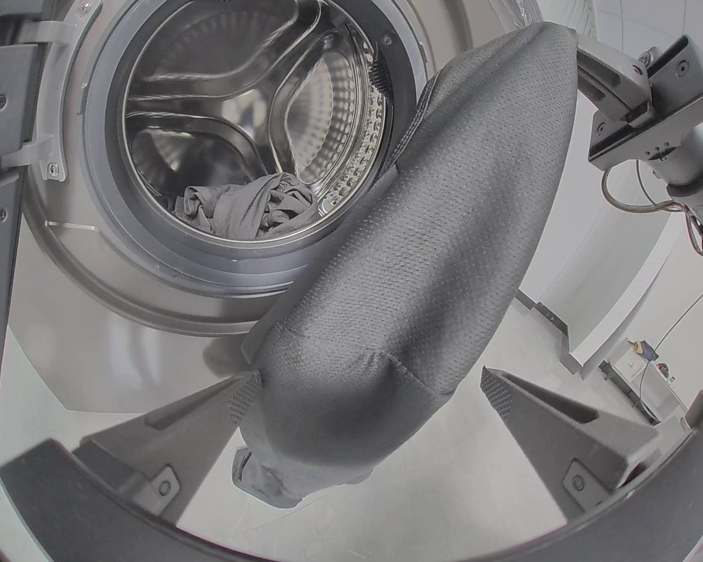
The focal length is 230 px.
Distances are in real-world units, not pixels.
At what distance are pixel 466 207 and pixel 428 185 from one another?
0.02m

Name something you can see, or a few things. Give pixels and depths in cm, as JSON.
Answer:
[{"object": "drum", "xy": [244, 208], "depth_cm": 34.8}]

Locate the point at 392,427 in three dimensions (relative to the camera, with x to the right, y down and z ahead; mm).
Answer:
(16, 63, 91)

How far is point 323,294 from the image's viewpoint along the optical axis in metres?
0.09

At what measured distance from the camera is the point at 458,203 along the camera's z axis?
0.247ft

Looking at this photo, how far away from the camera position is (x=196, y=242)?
245 millimetres

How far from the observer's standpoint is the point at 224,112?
0.32 m

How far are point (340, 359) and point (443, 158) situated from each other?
0.09 m

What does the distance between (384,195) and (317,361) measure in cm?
7.2

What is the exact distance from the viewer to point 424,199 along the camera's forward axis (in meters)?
0.08

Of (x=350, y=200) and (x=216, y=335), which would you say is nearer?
(x=216, y=335)

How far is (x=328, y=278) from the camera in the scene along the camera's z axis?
8.9 centimetres

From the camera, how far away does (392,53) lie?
0.16 meters

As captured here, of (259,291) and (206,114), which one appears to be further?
(206,114)

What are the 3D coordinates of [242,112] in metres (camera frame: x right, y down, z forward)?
(-0.205, -0.300, 0.337)

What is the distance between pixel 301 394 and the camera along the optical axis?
0.10m

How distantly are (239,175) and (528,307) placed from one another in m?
2.64

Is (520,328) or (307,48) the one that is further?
(520,328)
